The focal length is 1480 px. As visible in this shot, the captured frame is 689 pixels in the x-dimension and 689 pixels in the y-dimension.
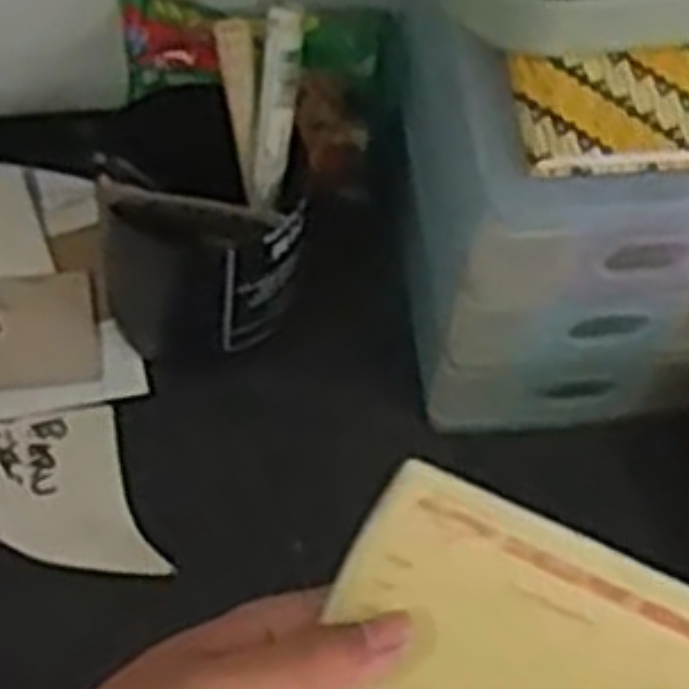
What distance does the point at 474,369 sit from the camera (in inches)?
26.33

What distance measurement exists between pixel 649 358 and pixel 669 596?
0.283 meters

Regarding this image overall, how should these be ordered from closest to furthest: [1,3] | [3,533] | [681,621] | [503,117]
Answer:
[681,621], [503,117], [3,533], [1,3]

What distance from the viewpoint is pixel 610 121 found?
1.883 ft

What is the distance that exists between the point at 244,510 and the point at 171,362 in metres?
0.081

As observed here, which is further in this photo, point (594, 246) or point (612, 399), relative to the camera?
point (612, 399)

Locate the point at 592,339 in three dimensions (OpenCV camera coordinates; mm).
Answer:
(109, -2, 655)

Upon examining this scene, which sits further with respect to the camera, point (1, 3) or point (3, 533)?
point (1, 3)

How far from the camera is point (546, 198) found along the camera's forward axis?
0.578 m

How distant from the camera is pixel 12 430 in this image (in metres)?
0.701

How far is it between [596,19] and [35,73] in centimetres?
33.2

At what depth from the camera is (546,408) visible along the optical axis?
70.9 cm

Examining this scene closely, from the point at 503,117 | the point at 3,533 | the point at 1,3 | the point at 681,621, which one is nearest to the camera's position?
the point at 681,621

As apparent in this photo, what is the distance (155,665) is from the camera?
0.401 metres

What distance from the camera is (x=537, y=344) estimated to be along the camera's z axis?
65.2 cm

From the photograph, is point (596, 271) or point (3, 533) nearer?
point (596, 271)

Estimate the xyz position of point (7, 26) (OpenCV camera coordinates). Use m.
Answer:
(-0.170, -0.160, 0.763)

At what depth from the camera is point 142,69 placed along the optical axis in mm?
720

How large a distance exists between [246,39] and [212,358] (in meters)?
0.154

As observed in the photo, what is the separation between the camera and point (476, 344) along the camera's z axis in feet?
2.124

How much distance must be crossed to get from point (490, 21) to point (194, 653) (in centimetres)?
27.9

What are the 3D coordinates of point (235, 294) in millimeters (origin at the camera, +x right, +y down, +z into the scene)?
(-49, -22, 669)

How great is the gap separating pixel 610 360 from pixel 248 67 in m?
0.208
